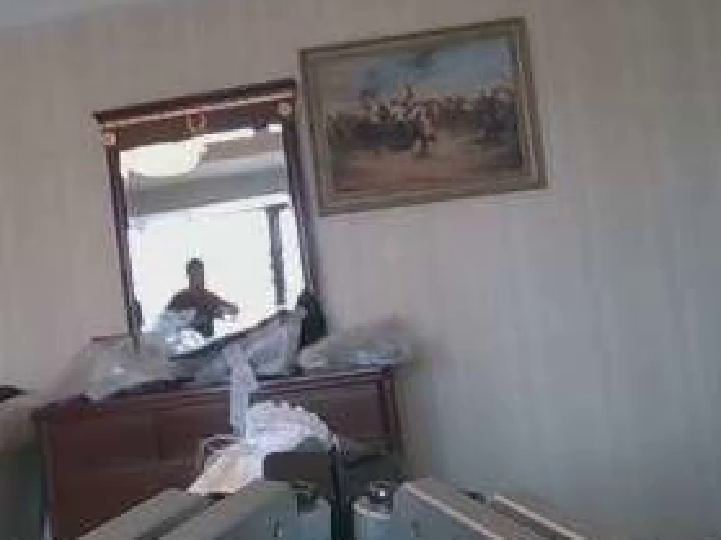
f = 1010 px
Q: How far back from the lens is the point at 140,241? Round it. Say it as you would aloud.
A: three hundred sixty-seven centimetres
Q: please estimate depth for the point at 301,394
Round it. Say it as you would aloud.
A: three hundred sixteen centimetres
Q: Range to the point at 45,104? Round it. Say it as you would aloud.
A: three hundred seventy-four centimetres
